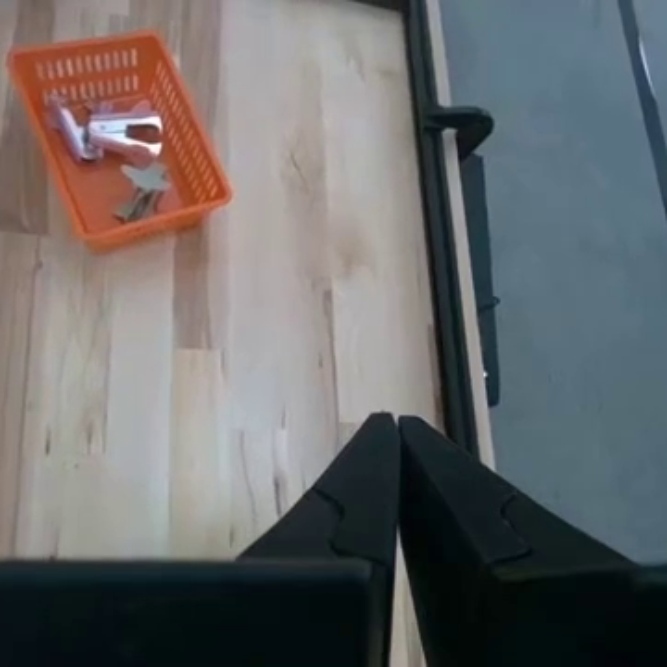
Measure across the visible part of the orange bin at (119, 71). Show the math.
Actual span ≈ 11.7 cm
Edges: (47, 160), (189, 101)
Span in the image = sqrt((189 - 47)^2 + (160 - 101)^2) = 154 px
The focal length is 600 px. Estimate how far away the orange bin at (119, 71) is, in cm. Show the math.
Distance = focal length * actual span / span in the image = 600 * 11.7 / 154 = 45.6 cm
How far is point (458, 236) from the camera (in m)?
0.56
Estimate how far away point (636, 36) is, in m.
2.18
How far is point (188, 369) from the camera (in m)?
0.46
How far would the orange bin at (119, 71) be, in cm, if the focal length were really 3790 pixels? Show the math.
Distance = focal length * actual span / span in the image = 3790 * 11.7 / 154 = 287.9 cm
